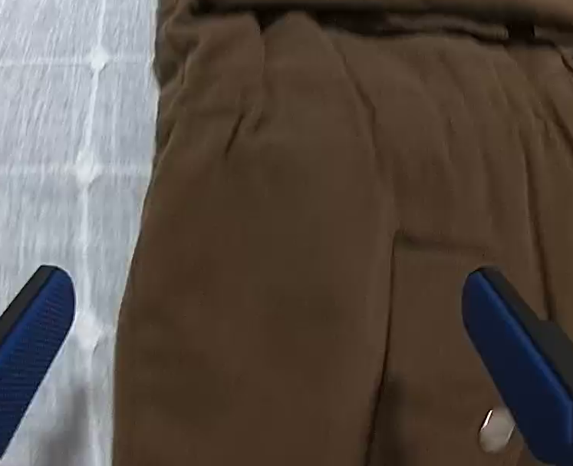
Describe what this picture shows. A brown garment with a round, shiny fastener lies on a light grey cloth with white lines, with two blue and black gripper fingers at the left and right edges.
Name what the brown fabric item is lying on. A light grey, white-lined cloth
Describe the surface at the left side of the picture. Light grey fabric with white grid lines
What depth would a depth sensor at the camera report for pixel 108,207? Depth: 18.8 centimetres.
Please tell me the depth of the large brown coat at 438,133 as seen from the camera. The depth is 19.6 centimetres.
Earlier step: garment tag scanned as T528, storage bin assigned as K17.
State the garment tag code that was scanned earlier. The garment tag was scanned as T528.
